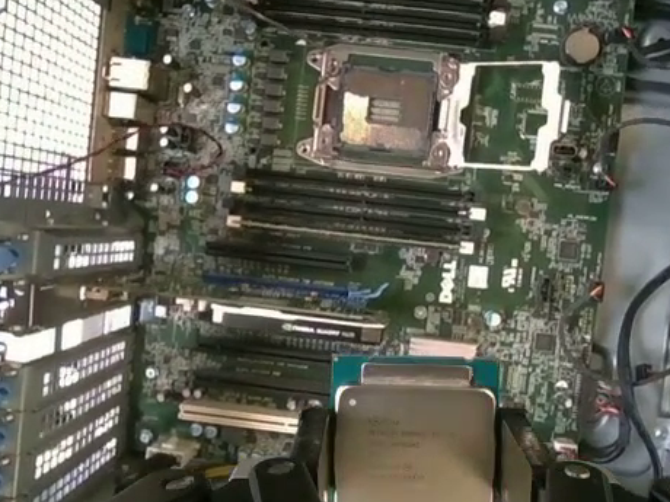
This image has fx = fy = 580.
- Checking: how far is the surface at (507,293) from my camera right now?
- 35.0 centimetres
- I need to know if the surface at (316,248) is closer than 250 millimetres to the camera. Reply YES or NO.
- NO
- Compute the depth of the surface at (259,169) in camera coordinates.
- 35.3 centimetres
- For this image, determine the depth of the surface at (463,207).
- 34.6 centimetres
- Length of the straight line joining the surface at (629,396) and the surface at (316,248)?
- 20.7 centimetres
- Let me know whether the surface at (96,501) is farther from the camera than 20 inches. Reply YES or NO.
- NO
